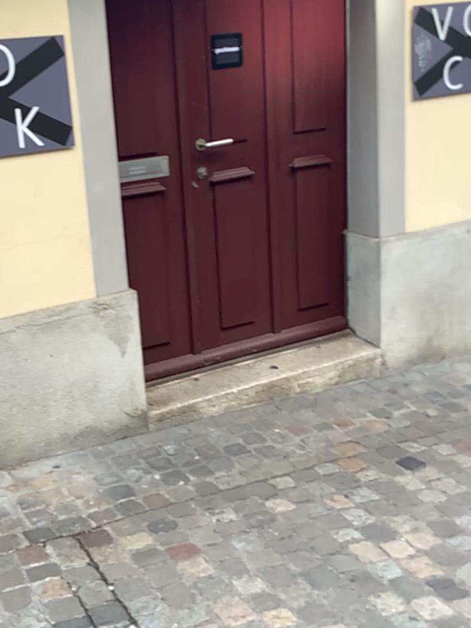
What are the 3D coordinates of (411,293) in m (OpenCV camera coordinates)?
(0.80, -0.10, 4.28)

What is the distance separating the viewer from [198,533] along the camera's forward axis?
2.92 meters

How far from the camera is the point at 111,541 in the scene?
9.38 ft

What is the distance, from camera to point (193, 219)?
3834 millimetres

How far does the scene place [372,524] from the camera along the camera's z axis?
2993 mm

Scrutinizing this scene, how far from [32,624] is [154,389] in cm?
149

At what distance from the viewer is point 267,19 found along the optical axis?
379 cm

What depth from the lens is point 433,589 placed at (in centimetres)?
265

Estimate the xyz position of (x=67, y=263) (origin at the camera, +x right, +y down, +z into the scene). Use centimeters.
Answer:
(-61, -18, 331)

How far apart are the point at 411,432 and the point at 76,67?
73.8 inches

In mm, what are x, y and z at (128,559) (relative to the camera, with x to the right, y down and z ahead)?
(-320, 730, 2767)

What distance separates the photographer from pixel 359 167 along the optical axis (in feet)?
13.1

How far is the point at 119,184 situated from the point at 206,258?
549mm

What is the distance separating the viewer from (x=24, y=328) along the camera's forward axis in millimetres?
3259

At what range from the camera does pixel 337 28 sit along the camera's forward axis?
392 centimetres
